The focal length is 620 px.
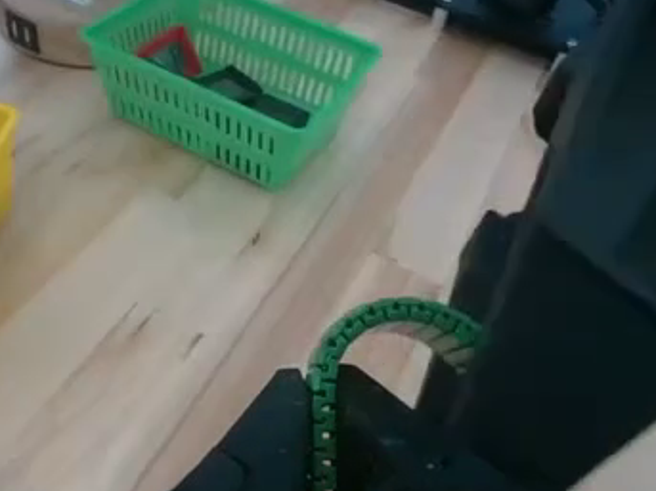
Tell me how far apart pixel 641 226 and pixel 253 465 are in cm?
5.9

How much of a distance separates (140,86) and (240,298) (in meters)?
0.140

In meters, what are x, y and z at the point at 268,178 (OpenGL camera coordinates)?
(-0.035, 0.039, -0.363)

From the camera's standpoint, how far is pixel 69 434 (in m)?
0.248

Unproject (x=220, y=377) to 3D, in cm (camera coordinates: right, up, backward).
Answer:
(-5.0, -6.1, -28.2)

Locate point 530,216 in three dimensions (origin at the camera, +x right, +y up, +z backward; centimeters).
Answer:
(2.7, 0.4, -8.8)

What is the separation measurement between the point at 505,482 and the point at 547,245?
0.107 ft

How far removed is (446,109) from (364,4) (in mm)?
152

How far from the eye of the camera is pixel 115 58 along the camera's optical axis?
1.139ft

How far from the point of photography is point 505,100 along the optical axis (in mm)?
493

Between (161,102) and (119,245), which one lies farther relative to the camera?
(161,102)

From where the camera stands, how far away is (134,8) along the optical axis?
384mm

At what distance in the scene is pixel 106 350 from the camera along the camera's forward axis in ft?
0.915

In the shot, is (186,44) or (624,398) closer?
(624,398)

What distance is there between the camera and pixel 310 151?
372mm

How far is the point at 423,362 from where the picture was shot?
311 mm

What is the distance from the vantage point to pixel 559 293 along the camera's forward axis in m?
0.084

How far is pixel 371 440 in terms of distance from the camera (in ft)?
0.249

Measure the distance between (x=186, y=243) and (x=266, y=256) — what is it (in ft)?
0.146

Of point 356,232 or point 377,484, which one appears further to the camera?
point 356,232

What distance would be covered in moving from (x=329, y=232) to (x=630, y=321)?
0.923ft

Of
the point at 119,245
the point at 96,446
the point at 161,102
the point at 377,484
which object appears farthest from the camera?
the point at 161,102

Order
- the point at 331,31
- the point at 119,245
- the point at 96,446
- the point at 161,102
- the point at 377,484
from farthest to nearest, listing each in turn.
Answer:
1. the point at 331,31
2. the point at 161,102
3. the point at 119,245
4. the point at 96,446
5. the point at 377,484
